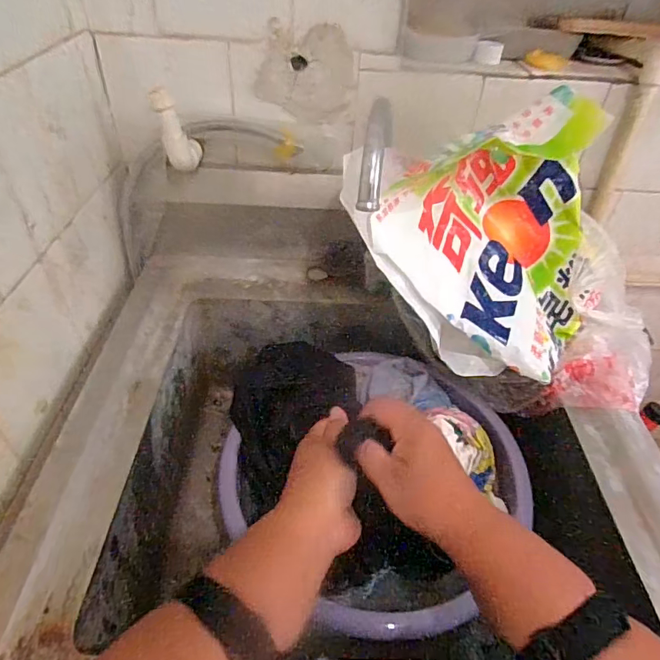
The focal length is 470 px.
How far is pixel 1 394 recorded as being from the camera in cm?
41.3

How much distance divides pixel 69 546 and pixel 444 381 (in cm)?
43.6

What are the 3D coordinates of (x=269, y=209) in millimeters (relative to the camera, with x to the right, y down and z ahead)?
(-83, -165, 650)

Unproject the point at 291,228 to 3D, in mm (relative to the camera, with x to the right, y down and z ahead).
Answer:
(-54, -142, 661)

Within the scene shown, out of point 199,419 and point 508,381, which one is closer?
point 508,381

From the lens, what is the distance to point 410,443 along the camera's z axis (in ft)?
1.198

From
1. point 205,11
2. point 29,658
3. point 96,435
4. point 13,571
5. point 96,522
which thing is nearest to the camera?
point 29,658

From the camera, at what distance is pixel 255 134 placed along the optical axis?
1.961ft

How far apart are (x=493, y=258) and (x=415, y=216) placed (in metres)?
0.109

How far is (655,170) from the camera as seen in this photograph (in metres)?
0.608

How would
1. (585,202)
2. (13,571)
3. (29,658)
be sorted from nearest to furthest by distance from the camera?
(29,658)
(13,571)
(585,202)

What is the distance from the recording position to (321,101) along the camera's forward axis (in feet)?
1.883

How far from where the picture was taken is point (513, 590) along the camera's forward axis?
30.7cm

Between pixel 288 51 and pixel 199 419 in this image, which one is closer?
pixel 288 51

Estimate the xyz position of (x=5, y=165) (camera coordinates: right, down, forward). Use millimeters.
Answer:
(-282, -143, 411)

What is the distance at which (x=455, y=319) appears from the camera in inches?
20.49

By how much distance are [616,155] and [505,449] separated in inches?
15.72

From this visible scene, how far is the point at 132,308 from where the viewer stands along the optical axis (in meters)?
0.574

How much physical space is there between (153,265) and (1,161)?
25.8 cm

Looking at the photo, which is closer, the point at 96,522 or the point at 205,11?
the point at 96,522

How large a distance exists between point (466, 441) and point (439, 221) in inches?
9.81

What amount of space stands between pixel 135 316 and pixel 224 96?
287 mm

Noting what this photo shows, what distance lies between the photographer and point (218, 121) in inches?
23.20
